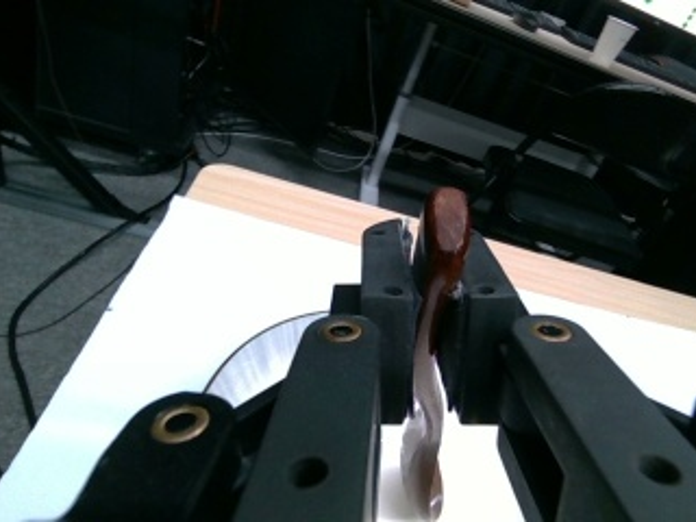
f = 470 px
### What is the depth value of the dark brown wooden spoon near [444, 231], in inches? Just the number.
3.3

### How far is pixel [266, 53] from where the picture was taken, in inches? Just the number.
64.9

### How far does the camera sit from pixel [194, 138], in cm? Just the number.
172.5

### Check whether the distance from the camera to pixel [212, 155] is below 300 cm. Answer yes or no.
yes

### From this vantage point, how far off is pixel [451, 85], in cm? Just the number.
180.2

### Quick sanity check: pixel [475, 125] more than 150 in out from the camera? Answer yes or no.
no

